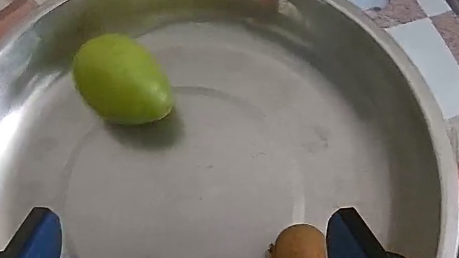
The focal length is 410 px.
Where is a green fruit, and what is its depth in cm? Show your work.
Location: (121, 79)
Edge pixels: (92, 39), (148, 122)
Size in pixels = √((148 − 92)² + (122 − 39)²) = 100 px
True size ≈ 4.5 cm
Depth = focal length × true size ÷ size in pixels = 410 × 4.5 ÷ 100 = 18.4 cm
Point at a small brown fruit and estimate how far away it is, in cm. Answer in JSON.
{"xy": [297, 255], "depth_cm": 14.2}
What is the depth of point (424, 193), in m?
0.143
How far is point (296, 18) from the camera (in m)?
0.194
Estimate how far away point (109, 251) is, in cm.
17.4
